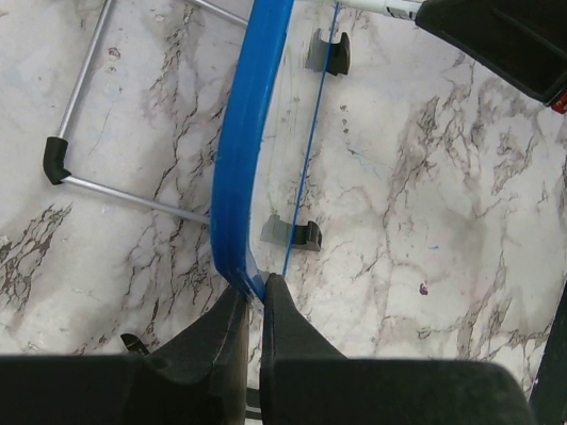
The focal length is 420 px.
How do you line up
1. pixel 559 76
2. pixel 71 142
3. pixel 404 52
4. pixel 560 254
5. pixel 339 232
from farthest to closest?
1. pixel 560 254
2. pixel 404 52
3. pixel 339 232
4. pixel 71 142
5. pixel 559 76

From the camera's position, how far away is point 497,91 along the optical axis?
1.324 ft

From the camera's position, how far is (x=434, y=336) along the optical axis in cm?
31.9

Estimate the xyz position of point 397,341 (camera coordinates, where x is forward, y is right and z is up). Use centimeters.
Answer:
(30.5, 8.4, -9.5)

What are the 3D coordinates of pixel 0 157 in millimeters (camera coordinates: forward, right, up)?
(228, -157, 31)

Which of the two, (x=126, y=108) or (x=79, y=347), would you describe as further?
(x=126, y=108)

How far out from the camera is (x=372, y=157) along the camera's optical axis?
32.9 centimetres

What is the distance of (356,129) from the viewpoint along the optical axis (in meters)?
0.328

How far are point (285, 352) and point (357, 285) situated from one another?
23.0cm

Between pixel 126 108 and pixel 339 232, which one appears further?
pixel 339 232

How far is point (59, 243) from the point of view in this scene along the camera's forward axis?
0.231 meters

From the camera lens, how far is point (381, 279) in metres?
0.310

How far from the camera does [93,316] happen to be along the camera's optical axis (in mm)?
230

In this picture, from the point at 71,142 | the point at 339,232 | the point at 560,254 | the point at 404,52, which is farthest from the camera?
the point at 560,254

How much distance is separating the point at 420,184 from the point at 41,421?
1.120ft

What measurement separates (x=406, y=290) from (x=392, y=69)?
18.3cm

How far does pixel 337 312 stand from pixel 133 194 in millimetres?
157

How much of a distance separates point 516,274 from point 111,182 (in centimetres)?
33.8

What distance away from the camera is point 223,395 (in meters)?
0.065

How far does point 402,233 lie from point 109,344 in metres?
0.221

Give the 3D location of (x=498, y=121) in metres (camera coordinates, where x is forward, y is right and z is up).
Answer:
(0.396, 0.201, 0.085)

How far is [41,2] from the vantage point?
0.832ft

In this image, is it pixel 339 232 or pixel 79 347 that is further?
pixel 339 232
